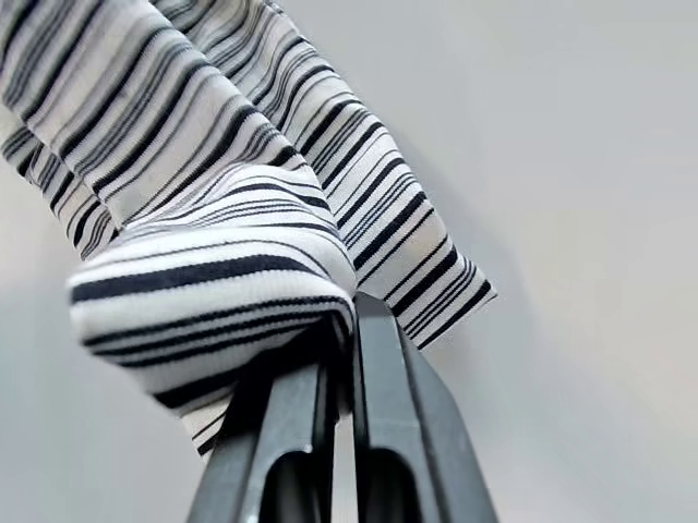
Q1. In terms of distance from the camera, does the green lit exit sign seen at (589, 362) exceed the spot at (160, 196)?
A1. not in this picture

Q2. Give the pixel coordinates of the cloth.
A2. (208, 272)

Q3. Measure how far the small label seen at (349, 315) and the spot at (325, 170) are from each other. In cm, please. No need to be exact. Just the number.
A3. not in frame

